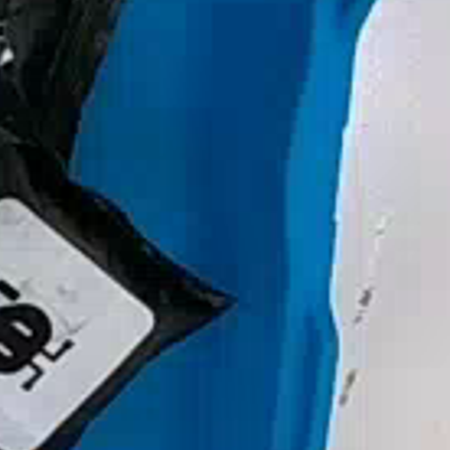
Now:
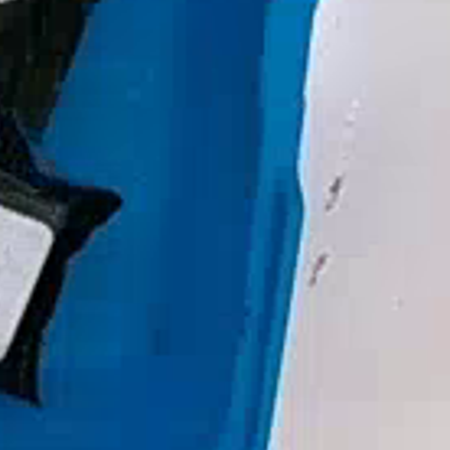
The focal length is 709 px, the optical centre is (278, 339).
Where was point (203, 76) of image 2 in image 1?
[220, 196]
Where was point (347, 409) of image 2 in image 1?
out of view
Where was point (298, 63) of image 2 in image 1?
[327, 187]
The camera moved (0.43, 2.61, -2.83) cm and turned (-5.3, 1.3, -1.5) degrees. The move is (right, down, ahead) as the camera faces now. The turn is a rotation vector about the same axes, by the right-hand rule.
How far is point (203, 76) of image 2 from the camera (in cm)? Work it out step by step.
Match in image 1: (220, 196)
Lens distortion: small
Corrected for the turn = (220, 196) rotated by (5.3, -1.3, 1.5) degrees = (207, 124)
Shift in y = 124 - 76 = 48 px
Pixels from centre = 124 - 339 = -215 px
Depth = (focal length × move down - pixels from centre × move ahead) / shift = (709 × 2.61 - (-215) × (-2.83)) / 48 = (1850.49 - 608.45) / 48 = 1242.04 / 48 = 25.9 cm
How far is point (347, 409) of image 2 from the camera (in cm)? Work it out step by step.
Match in image 1: out of view, so can't triangulate
Estimated depth ≈ 37.0 cm
